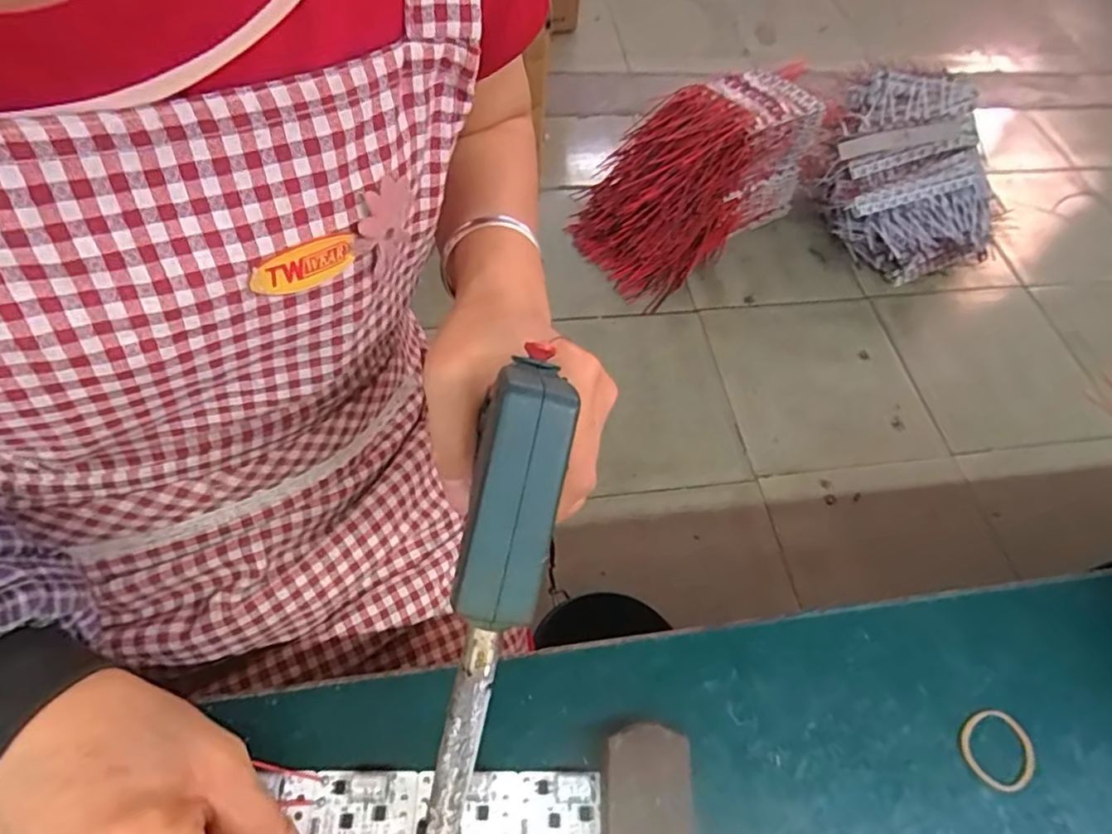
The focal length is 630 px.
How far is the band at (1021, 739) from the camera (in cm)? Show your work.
Edge pixels: (997, 709), (997, 791)
Physical span ≈ 3.5 cm
Span in the image = 791 − 709 = 82 px
Distance from the camera = focal length × physical span / span in the image = 630 × 3.5 / 82 = 26.9 cm
